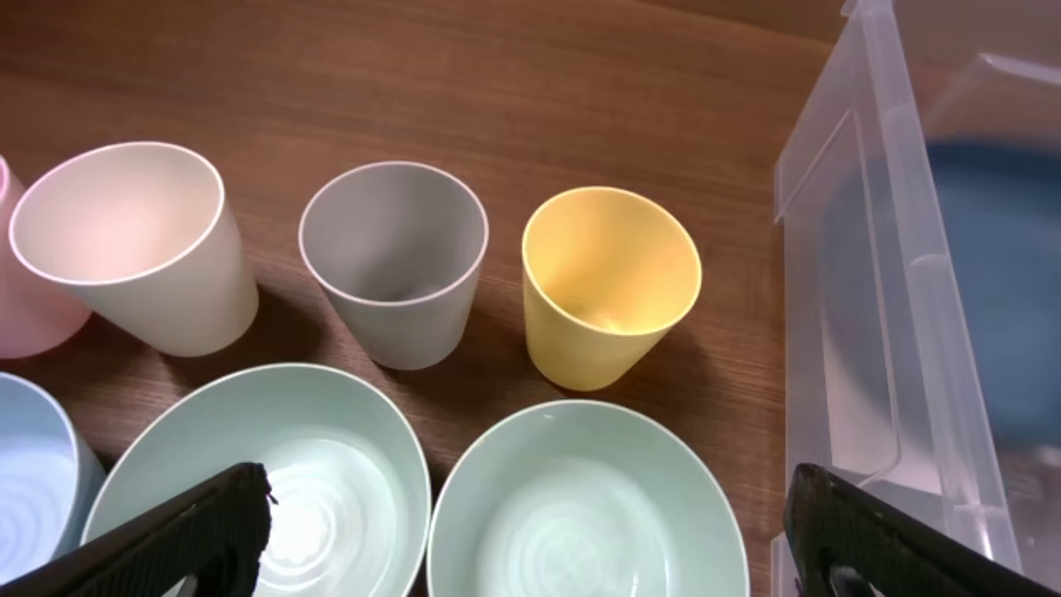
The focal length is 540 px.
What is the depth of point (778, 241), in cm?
35.4
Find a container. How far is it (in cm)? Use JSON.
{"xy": [940, 75], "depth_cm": 32.8}
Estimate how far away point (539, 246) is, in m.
0.249
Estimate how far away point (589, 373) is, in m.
0.256
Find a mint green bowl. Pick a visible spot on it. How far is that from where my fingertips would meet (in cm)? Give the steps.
Where the fingertips would meet: pixel (526, 490), depth ≈ 9.5 cm
Mint green bowl: pixel (584, 513), depth ≈ 24.9 cm
Forward = object depth - fingertip depth = 24.9 - 9.5 = 15.4 cm
Right of the fingertips ≈ 2.5 cm
Down from the fingertips ≈ 6.5 cm
Distance = sqrt(forward^2 + right^2 + down^2) = sqrt(15.4^2 + 2.5^2 + 6.5^2) = 16.9 cm
